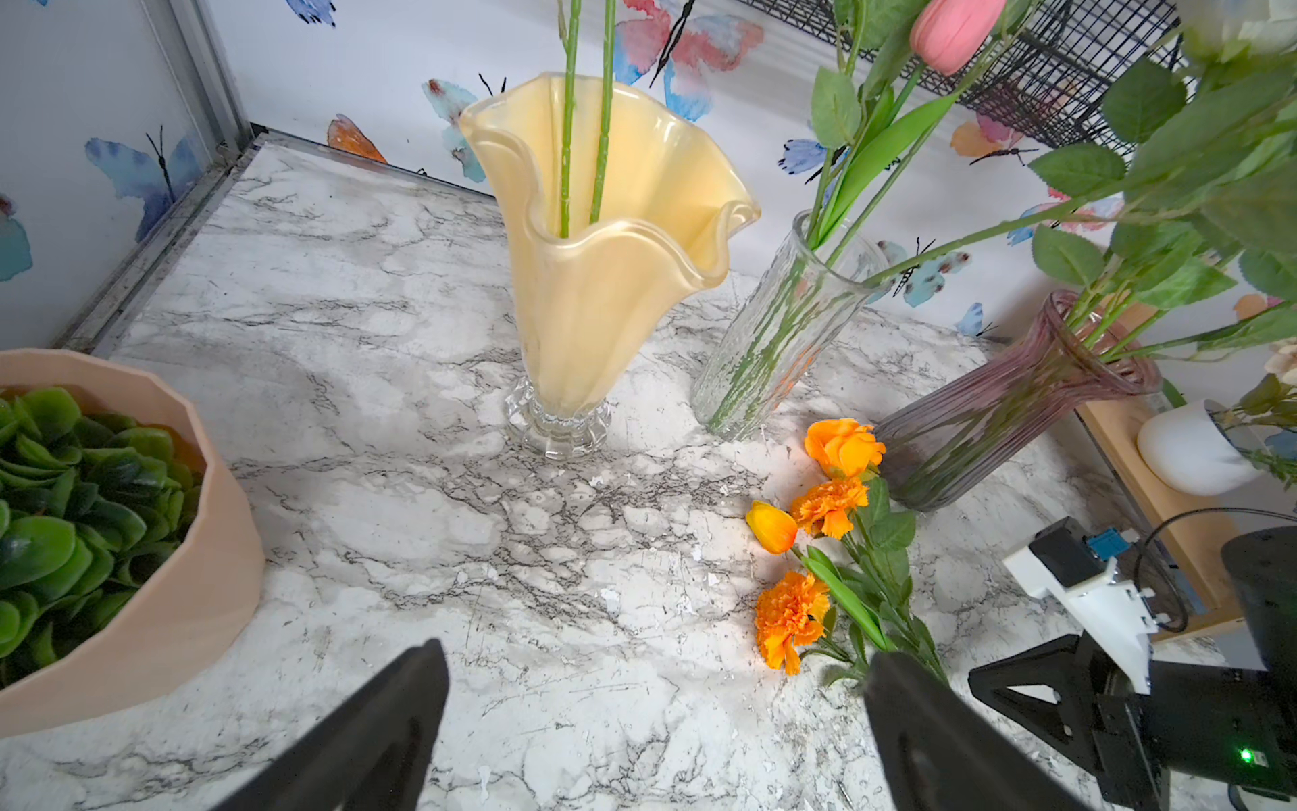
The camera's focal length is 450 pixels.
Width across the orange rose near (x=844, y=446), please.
Looks like 2.3 inches.
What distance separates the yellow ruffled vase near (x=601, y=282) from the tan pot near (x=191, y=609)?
Somewhere around 8.8 inches.
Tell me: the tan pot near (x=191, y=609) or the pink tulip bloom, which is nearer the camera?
That's the tan pot.
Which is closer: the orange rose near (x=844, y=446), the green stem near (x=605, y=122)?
The green stem.
